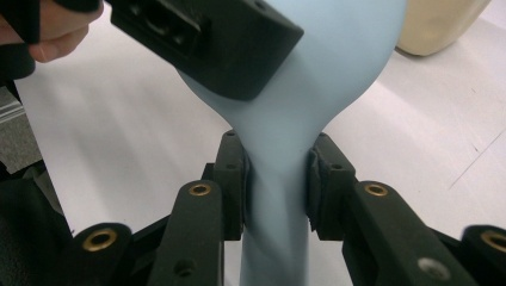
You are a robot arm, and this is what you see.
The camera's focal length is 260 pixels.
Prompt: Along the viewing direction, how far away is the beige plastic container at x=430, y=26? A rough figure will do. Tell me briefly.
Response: Looks like 0.21 m.

